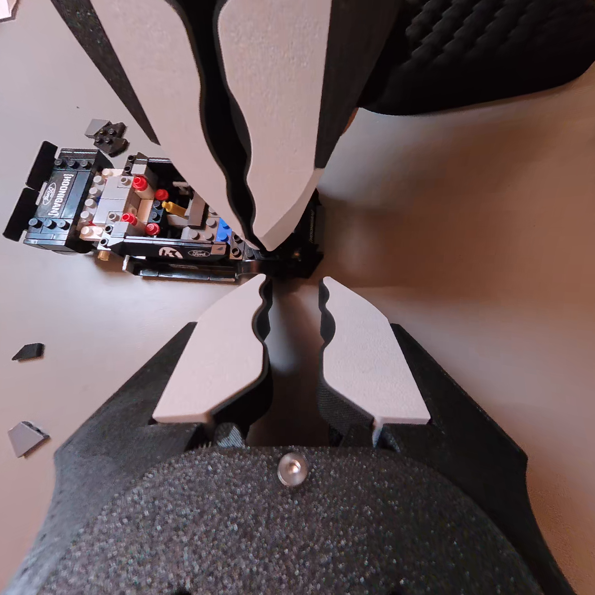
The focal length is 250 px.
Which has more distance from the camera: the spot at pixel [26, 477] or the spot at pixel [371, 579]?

the spot at pixel [26, 477]

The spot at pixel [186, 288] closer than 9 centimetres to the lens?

no

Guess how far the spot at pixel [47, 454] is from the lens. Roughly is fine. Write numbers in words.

thirteen centimetres

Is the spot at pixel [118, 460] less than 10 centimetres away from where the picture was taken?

yes

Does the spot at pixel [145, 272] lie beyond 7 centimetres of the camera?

yes

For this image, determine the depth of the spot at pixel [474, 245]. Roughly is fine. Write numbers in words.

fifteen centimetres

